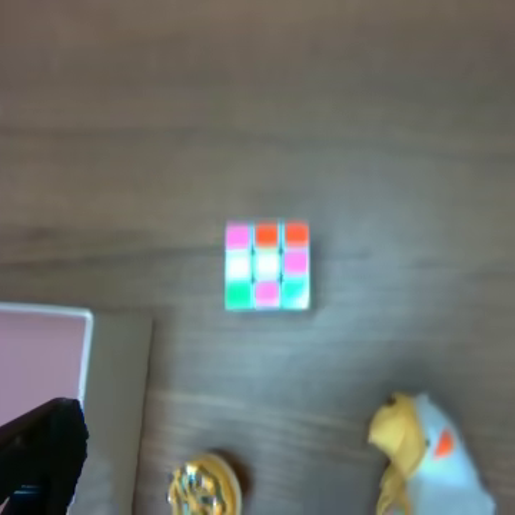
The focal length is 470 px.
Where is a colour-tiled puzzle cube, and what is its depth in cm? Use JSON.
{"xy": [268, 249], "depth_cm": 30.5}
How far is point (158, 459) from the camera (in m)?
0.341
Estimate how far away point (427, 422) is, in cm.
28.0
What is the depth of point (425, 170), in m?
0.361
